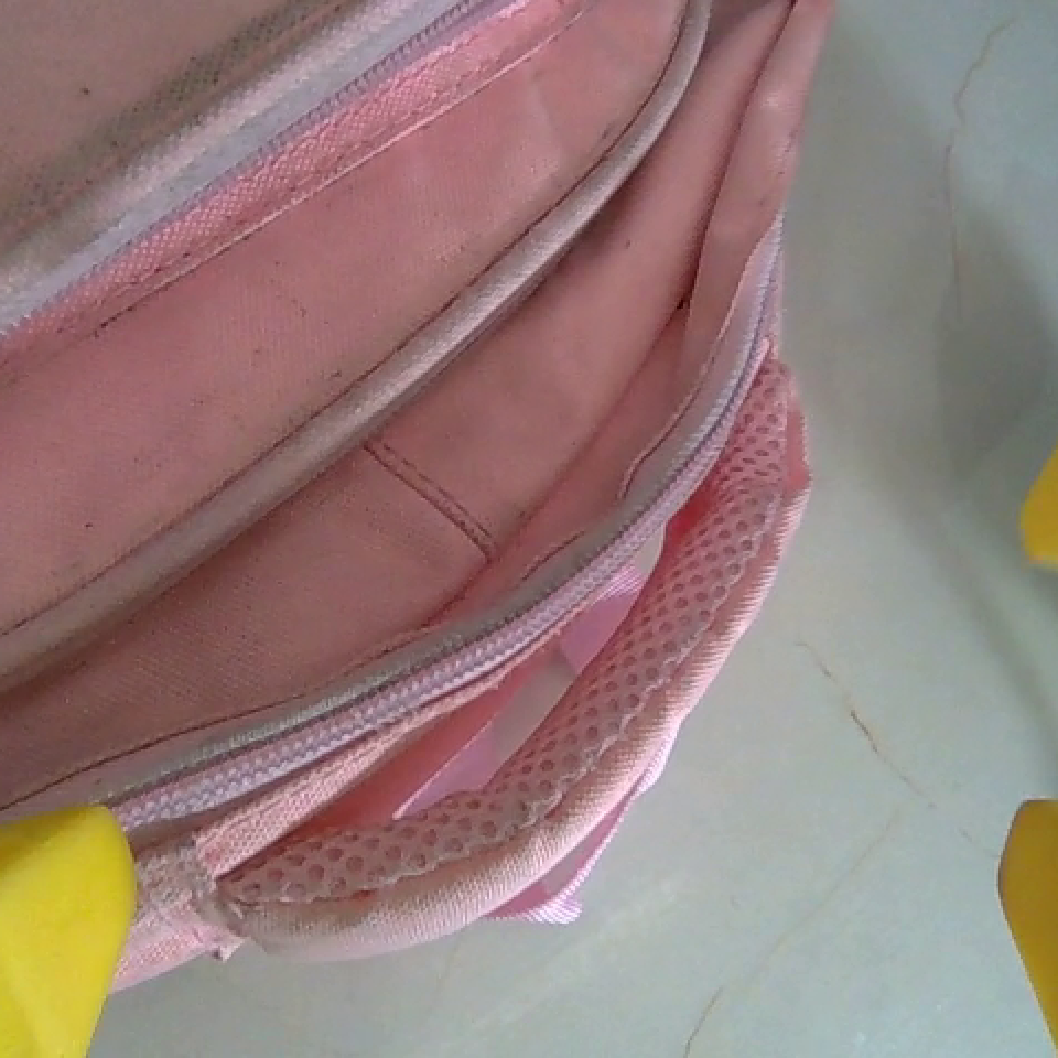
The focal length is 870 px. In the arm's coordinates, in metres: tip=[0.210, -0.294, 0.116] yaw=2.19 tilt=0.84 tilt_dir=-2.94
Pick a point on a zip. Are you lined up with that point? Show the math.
Zip: at (395, 684)
Spot straight below the gripper: (475, 830)
Gap right in the picture ≈ -0.015 m
Gap up in the picture ≈ 0.019 m
Picture right, in the arm's axes = (cos(yaw), sin(yaw)) = (cos(2.19), sin(2.19)) = (-0.580, 0.814)
Picture up, in the arm's axes = (-sin(yaw), cos(yaw)) = (-0.814, -0.580)
Move = gap right × picture right + gap up × picture up = -0.015 × (-0.580, 0.814) + 0.019 × (-0.814, -0.580) = (-0.007, -0.023) m
Goal = tip + move = (0.210, -0.294) + (-0.007, -0.023) = (0.203, -0.317) m
Length of the move = √((-0.007)² + (-0.023)²) = 0.024 m
Lined up (within 0.02 m)? 0.024 ≥ 0.02, so no
